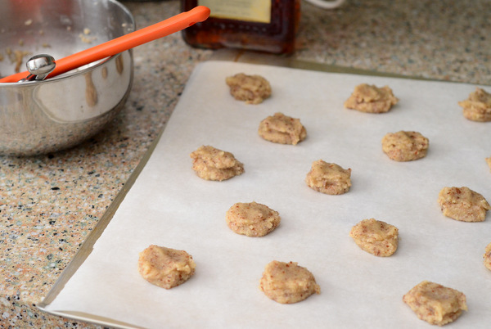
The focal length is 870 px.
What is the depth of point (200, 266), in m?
0.558
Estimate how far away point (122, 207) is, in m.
0.597
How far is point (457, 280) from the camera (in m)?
0.555
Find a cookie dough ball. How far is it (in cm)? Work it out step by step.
Location: (435, 303)
Edge pixels: (403, 296), (466, 309)
Apparent size = sqrt((466 - 403)**2 + (309 - 296)**2) = 64 px
Physical size ~ 3.9 cm
Depth = focal length * physical size / apparent size = 870 * 3.9 / 64 = 53.0 cm
